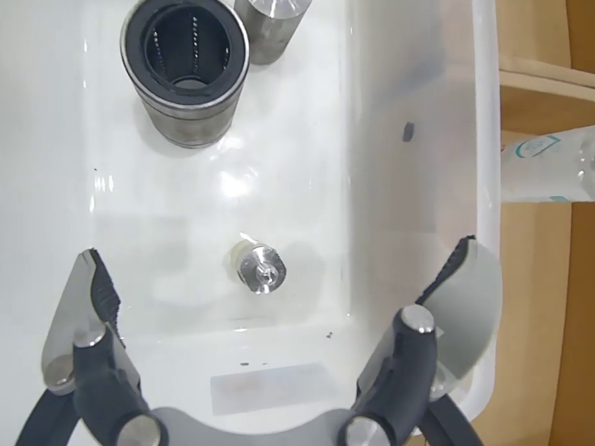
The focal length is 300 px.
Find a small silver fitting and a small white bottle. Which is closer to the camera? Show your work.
Small silver fitting: pixel (258, 268), depth ~ 15.9 cm
Small white bottle: pixel (581, 160), depth ~ 13.7 cm
Compare the depths: 13.7 < 15.9
Answer: small white bottle
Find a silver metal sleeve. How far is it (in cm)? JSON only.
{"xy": [272, 2], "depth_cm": 14.3}
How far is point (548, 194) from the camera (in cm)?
16.0
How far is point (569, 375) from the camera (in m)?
0.256
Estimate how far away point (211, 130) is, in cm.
15.7
